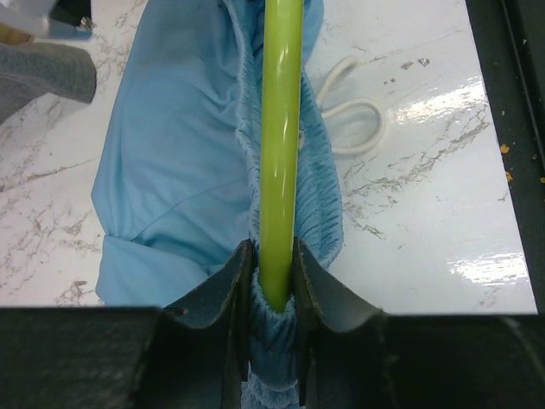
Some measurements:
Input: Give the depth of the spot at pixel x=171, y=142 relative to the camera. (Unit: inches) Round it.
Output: around 12in
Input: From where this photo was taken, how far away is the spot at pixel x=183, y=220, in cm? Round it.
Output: around 29cm
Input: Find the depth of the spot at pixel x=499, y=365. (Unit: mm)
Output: around 31mm
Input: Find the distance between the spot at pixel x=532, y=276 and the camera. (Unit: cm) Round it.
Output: around 23cm
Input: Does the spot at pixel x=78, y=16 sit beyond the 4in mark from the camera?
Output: yep
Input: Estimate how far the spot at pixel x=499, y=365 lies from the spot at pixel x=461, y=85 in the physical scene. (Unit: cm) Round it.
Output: around 26cm
